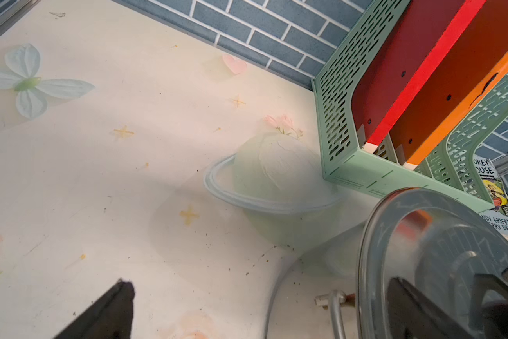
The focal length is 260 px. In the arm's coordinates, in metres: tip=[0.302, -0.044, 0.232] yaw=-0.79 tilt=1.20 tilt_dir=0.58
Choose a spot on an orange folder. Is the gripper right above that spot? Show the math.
Orange folder: at (507, 26)
Spot straight below the gripper: (157, 334)
Offset right in the image: about 0.273 m
Offset up in the image: about 0.253 m
Image right, in the arm's axes = (cos(yaw), sin(yaw)) = (cos(-0.79), sin(-0.79)) = (0.704, -0.710)
Image up, in the arm's axes = (-sin(yaw), cos(yaw)) = (0.710, 0.704)
Move = offset right * image right + offset up * image up = 0.273 * (0.704, -0.710) + 0.253 * (0.710, 0.704) = (0.372, -0.016) m
Target = tip + move = (0.302, -0.044) + (0.372, -0.016) = (0.674, -0.060) m
Distance to move = sqrt(0.372^2 + (-0.016)^2) = 0.372 m
Lined up (within 0.02 m)? 0.372 >= 0.02, so no
